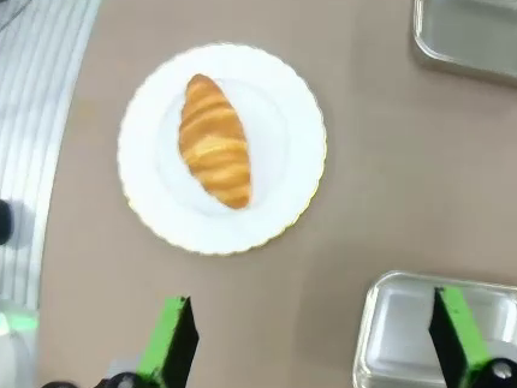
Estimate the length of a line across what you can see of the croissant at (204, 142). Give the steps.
True size ≈ 6.7 cm
Edges: (179, 146), (246, 138)
Size in the image = √((246 − 179)² + (146 − 138)²) = 67 px
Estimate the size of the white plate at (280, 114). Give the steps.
True size ≈ 22.6 cm
Edges: (221, 43), (221, 254)
Size in the image = 254 − 43 = 211 px
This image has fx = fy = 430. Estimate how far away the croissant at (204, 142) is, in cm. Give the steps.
Depth = focal length × true size ÷ size in the image = 430 × 6.7 ÷ 67 = 43.0 cm
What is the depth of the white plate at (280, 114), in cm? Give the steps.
Depth = focal length × true size ÷ size in the image = 430 × 22.6 ÷ 211 = 46.1 cm
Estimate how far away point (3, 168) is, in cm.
63.8
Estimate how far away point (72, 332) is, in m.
0.453
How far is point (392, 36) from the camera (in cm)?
45.5
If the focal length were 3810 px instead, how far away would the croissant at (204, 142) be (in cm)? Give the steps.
Depth = focal length × true size ÷ size in the image = 3810 × 6.7 ÷ 67 = 381.0 cm
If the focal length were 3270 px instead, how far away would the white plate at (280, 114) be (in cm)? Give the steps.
Depth = focal length × true size ÷ size in the image = 3270 × 22.6 ÷ 211 = 350.2 cm
